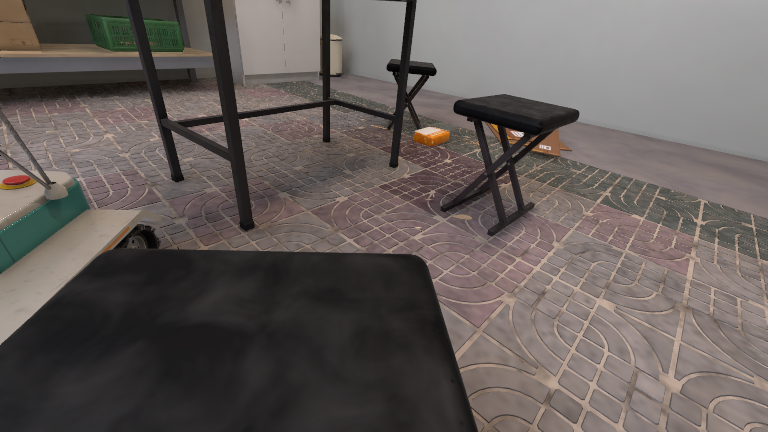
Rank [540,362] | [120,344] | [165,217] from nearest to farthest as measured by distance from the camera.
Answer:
[120,344]
[540,362]
[165,217]

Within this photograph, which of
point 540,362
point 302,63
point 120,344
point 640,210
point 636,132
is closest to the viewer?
point 120,344

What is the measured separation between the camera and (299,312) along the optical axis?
20.4 centimetres

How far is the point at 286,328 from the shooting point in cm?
19.3

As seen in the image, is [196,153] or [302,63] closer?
[196,153]

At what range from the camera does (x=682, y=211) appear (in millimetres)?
1233

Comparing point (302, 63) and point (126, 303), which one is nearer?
point (126, 303)

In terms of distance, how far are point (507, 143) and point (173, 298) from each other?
1046 mm

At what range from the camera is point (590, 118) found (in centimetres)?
245.8

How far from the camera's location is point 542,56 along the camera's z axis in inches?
98.65

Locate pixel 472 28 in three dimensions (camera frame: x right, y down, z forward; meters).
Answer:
(0.758, -1.607, 2.744)

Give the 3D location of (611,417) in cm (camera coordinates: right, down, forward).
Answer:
(36.9, 32.7, 51.9)

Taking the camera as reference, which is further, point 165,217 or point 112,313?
point 165,217

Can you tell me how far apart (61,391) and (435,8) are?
3.402 metres

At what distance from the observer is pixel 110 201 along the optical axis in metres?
0.938

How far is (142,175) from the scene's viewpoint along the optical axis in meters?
1.100

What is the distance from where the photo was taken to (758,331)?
0.715 meters

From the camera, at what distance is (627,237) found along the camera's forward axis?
1028mm

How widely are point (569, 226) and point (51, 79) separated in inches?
118.37

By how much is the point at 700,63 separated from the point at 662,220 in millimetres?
1620

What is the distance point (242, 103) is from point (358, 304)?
221.9cm

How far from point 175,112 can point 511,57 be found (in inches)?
97.66

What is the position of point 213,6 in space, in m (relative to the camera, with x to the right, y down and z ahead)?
(-0.326, -0.401, 0.613)
